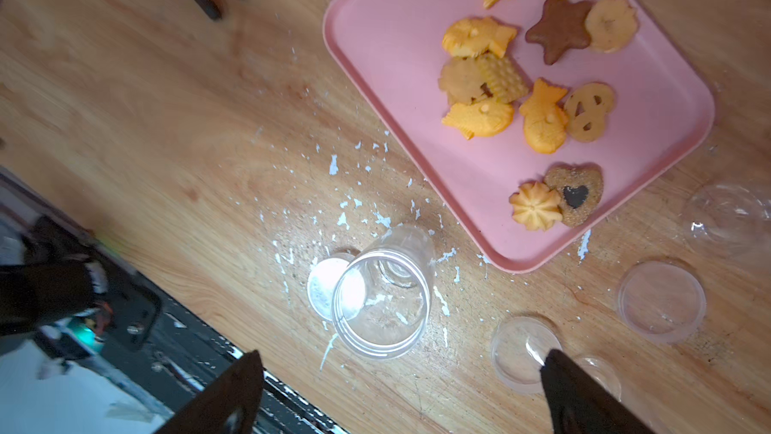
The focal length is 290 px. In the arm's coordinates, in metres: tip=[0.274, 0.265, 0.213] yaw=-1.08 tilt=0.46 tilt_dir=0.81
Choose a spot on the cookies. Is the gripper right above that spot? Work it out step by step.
Cookies: pixel (544, 119)
Going straight down, the gripper lands at: (435, 250)
Gap right in the image ≈ 0.095 m
Gap up in the image ≈ 0.114 m
Image right, in the arm's axes = (cos(yaw), sin(yaw)) = (cos(-1.08), sin(-1.08)) = (0.471, -0.882)
Image up, in the arm's axes = (-sin(yaw), cos(yaw)) = (0.882, 0.471)
Move = gap right × image right + gap up × image up = 0.095 × (0.471, -0.882) + 0.114 × (0.882, 0.471) = (0.145, -0.030) m
New position = tip + move = (0.274, 0.265) + (0.145, -0.030) = (0.419, 0.235) m
Distance to move = √(0.145² + (-0.030)²) = 0.148 m
Lined up (within 0.02 m)? 0.148 ≥ 0.02, so no
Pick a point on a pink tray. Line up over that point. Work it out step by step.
Pink tray: pixel (391, 40)
Going straight down, the gripper lands at: (435, 250)
Gap right in the image ≈ -0.044 m
Gap up in the image ≈ 0.194 m
Image right, in the arm's axes = (cos(yaw), sin(yaw)) = (cos(-1.08), sin(-1.08)) = (0.471, -0.882)
Image up, in the arm's axes = (-sin(yaw), cos(yaw)) = (0.882, 0.471)
Move = gap right × image right + gap up × image up = -0.044 × (0.471, -0.882) + 0.194 × (0.882, 0.471) = (0.150, 0.130) m
New position = tip + move = (0.274, 0.265) + (0.150, 0.130) = (0.424, 0.395) m
Distance to move = √(0.150² + 0.130²) = 0.198 m
Lined up before moving (within 0.02 m)? 0.198 ≥ 0.02, so no
